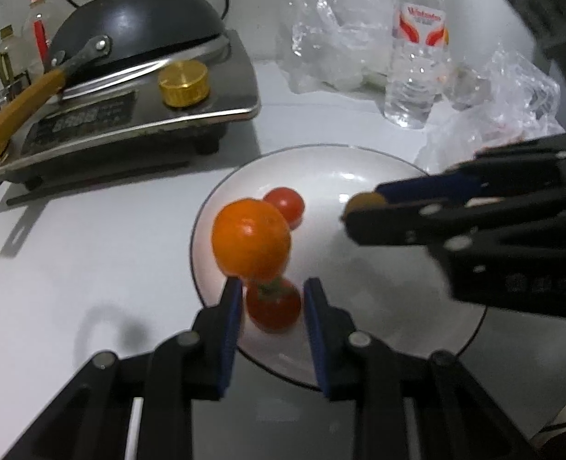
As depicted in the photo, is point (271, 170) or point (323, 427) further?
point (271, 170)

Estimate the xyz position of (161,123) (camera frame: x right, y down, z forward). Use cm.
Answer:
(-9.0, -7.8, 18.5)

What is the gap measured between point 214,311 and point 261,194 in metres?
0.11

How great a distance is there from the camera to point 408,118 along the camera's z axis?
30.6 cm

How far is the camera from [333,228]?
0.19 metres

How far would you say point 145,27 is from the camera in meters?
0.24

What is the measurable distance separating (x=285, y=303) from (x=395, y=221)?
2.25 inches

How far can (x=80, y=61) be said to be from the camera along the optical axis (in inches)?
8.17

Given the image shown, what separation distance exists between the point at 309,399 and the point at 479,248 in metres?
0.11

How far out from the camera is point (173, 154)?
0.794ft

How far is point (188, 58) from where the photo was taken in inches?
10.06

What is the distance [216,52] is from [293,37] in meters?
0.12

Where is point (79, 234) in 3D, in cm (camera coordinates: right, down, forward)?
(-17.1, 0.6, 19.2)

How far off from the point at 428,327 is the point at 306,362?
0.229ft

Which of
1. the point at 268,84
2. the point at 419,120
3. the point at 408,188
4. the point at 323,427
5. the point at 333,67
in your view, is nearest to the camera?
the point at 323,427

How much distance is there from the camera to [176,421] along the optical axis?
0.05 metres

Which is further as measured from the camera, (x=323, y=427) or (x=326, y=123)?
(x=326, y=123)

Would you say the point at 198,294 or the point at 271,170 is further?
the point at 271,170

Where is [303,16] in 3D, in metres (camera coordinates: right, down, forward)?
(0.032, -0.294, 0.308)

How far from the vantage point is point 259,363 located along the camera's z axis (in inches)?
4.04

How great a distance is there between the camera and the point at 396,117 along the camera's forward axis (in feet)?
1.02

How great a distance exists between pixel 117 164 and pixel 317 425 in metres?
0.27

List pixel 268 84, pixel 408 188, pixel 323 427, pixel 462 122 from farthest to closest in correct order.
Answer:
pixel 268 84, pixel 462 122, pixel 408 188, pixel 323 427
